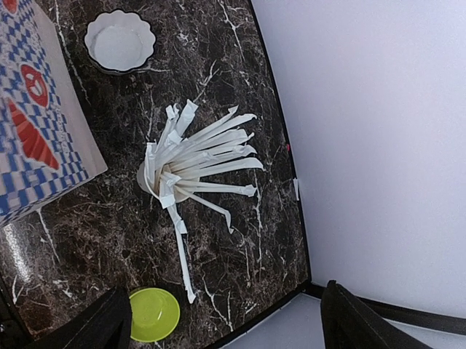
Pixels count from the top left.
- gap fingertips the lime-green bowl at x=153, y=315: 41.1 cm
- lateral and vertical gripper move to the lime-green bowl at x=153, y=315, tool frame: left: 14.0 cm and down: 33.3 cm
